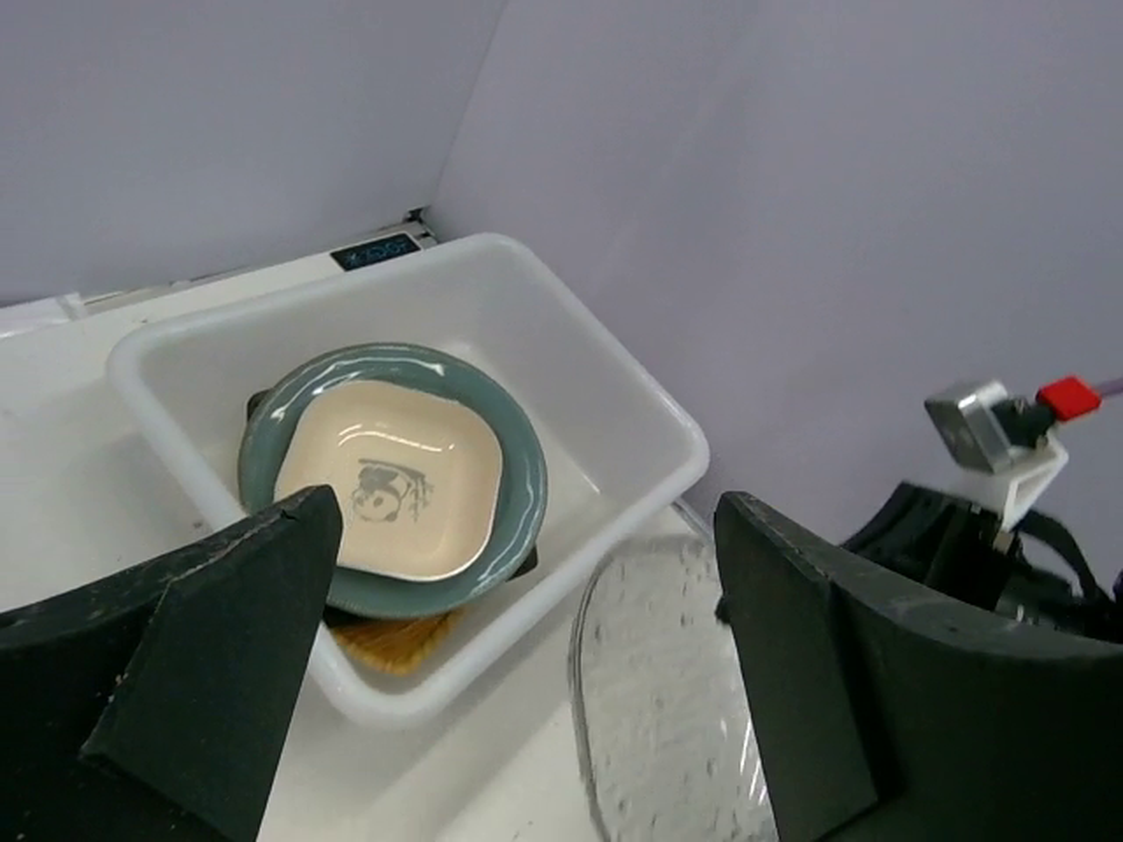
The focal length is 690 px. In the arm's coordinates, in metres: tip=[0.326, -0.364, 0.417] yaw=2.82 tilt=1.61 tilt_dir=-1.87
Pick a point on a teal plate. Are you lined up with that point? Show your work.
Teal plate: at (369, 595)
Going straight down, the gripper lands: below the image
Error right in the image ≈ 0.016 m
Error up in the image ≈ 0.128 m
Image right, in the arm's axes = (cos(yaw), sin(yaw)) = (cos(2.82), sin(2.82)) = (-0.949, 0.316)
Image up, in the arm's axes = (-sin(yaw), cos(yaw)) = (-0.316, -0.949)
Move = error right * image right + error up * image up = 0.016 * (-0.949, 0.316) + 0.128 * (-0.316, -0.949) = (-0.056, -0.116) m
Goal = tip + move = (0.326, -0.364) + (-0.056, -0.116) = (0.270, -0.480) m
Length of the move = sqrt((-0.056)^2 + (-0.116)^2) = 0.129 m
Lined up (within 0.02 m)? 0.129 >= 0.02, so no
